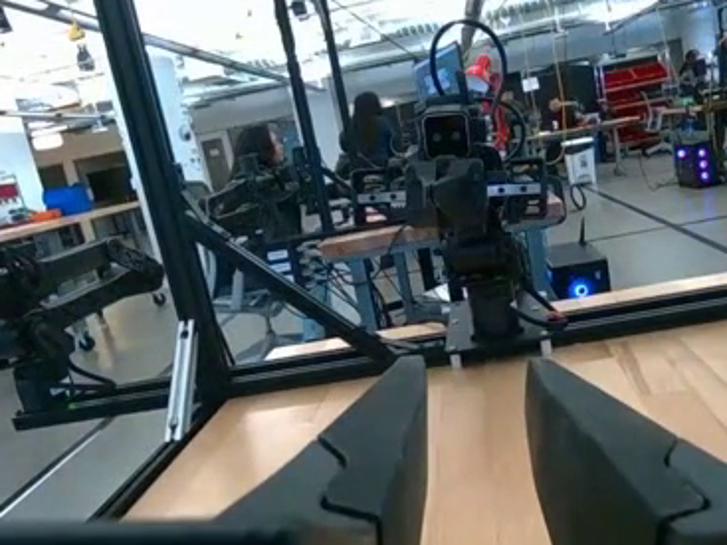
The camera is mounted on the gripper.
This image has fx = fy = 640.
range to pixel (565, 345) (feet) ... 2.4
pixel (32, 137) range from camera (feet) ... 18.5
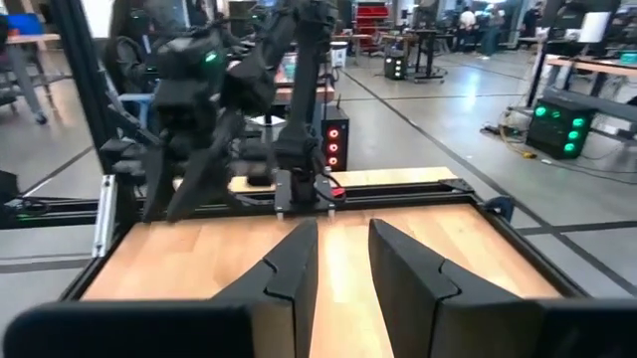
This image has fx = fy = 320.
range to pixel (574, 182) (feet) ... 8.5
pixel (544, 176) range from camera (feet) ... 8.8
